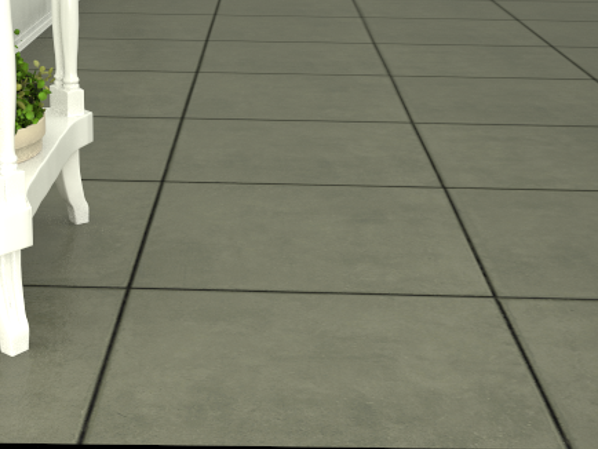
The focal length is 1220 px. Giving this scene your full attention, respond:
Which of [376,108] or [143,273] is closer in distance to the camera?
[143,273]

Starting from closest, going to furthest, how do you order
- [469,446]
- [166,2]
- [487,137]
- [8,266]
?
[469,446], [8,266], [487,137], [166,2]

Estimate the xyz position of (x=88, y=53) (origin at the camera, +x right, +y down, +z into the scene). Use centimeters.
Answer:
(-69, -56, 394)

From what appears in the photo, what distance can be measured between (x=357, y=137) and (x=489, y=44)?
1.49m

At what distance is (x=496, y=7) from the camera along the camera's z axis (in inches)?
204

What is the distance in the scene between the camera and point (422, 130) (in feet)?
9.94

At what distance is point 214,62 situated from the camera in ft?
12.6

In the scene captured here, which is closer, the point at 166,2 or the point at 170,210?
the point at 170,210

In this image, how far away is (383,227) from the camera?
2.28 m

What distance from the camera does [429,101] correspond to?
336cm

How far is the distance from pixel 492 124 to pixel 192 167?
867 mm

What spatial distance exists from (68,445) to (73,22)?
81cm

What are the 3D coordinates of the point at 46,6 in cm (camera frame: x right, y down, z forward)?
(-96, -83, 454)

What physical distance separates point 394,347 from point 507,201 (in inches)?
31.1

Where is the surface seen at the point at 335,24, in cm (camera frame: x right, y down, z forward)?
(14, -77, 465)

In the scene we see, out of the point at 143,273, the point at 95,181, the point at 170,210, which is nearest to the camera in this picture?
the point at 143,273

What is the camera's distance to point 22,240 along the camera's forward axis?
1.64 metres

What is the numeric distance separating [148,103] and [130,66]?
0.54m

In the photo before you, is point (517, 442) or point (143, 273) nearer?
point (517, 442)

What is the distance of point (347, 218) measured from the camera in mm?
2330

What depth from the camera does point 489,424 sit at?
5.07 ft

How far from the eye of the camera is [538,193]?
2.53 metres

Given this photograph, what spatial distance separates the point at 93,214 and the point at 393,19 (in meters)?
2.71
